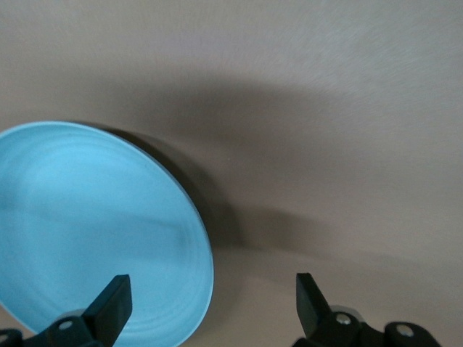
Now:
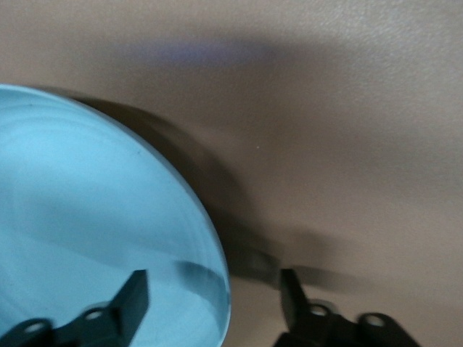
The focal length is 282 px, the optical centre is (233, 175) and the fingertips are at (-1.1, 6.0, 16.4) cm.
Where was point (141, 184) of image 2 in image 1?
[146, 188]
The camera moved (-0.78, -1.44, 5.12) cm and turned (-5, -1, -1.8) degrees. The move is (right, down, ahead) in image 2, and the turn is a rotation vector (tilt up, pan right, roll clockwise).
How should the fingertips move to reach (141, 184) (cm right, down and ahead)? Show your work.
In image 1: (146, 188)
Lens distortion: small
Without the rotation = (146, 188) rotated by (5, 1, 1.8) degrees = (151, 161)
Disparity in y = 161 − 184 = -23 px
Pixels from centre = 161 − 175 = -14 px
Depth = (focal length × move down − pixels from centre × move ahead) / disparity = (282 × (-1.44) − (-14) × 5.12) / (-23) = (-406.08 − (-71.68)) / (-23) = -334.4 / (-23) = 14.5 cm
Right of the camera = (x − centre x) × depth / focal length = (141 − 233) × 14.5 / 282 = -4.7 cm
Down from the camera = (y − centre y) × depth / focal length = (184 − 175) × 14.5 / 282 = 0.5 cm
From the fingertips = (right, down, depth) − fingertips = (-4.7, 0.5, 14.5) − (-1.1, 6.0, 16.4) = (-3.6, -5.5, -1.9) cm
If I closed now, would that point be between the fingertips? no
